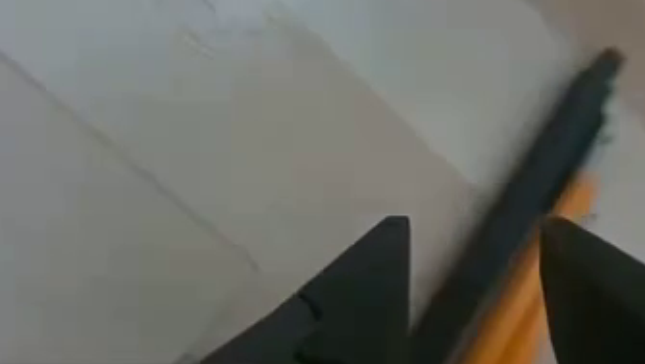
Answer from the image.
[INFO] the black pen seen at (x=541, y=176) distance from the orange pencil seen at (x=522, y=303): 0.03m
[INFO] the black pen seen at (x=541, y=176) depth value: 0.14m
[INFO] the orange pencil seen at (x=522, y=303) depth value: 0.14m
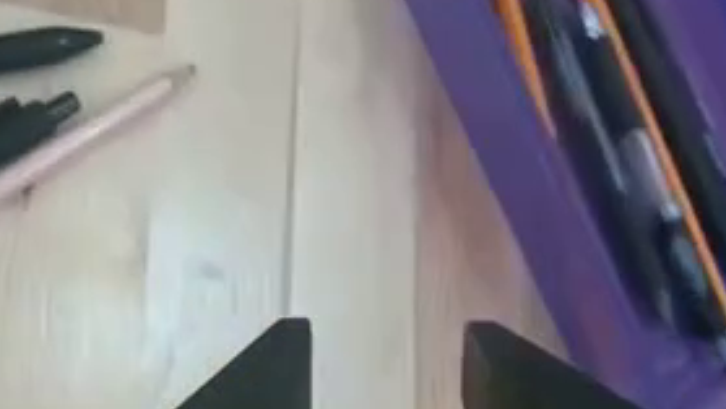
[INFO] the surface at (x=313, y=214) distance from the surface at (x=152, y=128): 0.06m
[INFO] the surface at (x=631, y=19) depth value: 0.34m
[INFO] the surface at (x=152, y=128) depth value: 0.24m
